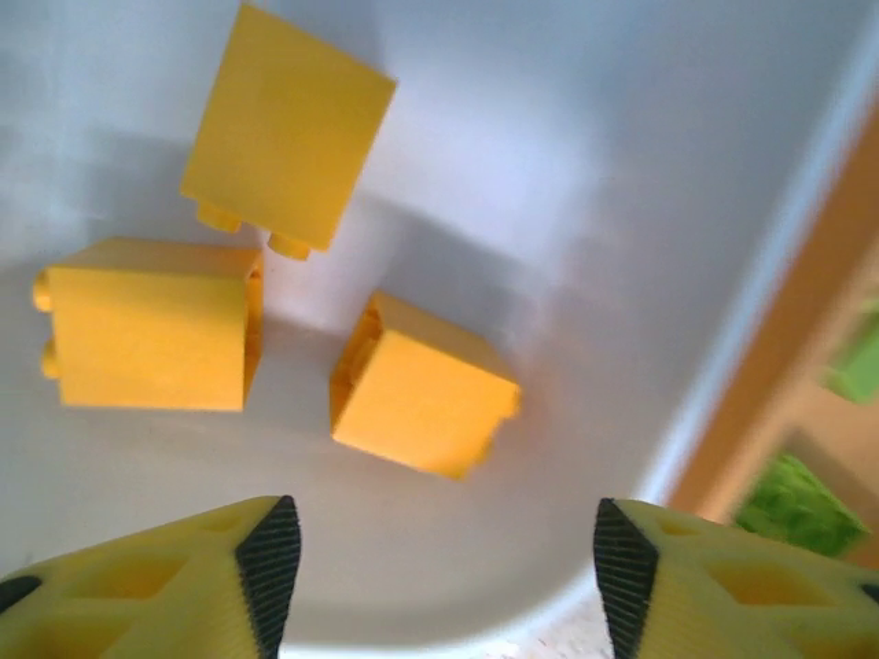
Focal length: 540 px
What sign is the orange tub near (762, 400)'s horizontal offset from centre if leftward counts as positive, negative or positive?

negative

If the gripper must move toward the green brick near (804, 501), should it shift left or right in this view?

right

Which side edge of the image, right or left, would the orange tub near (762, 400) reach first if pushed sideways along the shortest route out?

right

